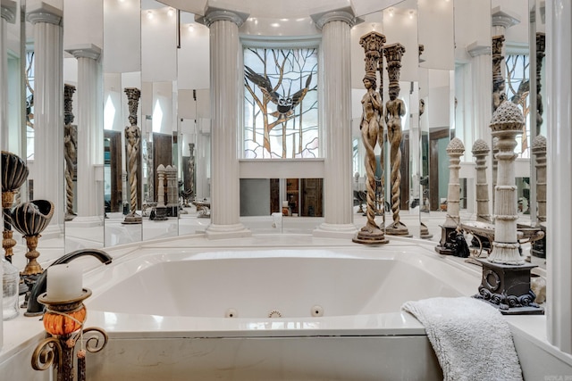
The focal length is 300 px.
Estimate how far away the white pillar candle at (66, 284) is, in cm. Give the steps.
Opposite edges: (64, 264), (64, 301)
Real size ≈ 7.7 cm
Apparent size = 301 - 264 = 37 px
Depth = focal length × real size / apparent size = 300 × 7.7 / 37 = 62.4 cm
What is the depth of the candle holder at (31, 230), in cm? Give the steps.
Opposite edges: (39, 199), (23, 276)
Real size ≈ 24.7 cm
Apparent size = √((39 - 23)² + (276 - 199)²) = 79 px
Depth = focal length × real size / apparent size = 300 × 24.7 / 79 = 93.8 cm
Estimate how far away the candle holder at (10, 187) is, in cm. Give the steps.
Opposite edges: (10, 152), (10, 262)
Real size ≈ 31.9 cm
Apparent size = 262 - 152 = 110 px
Depth = focal length × real size / apparent size = 300 × 31.9 / 110 = 87.0 cm
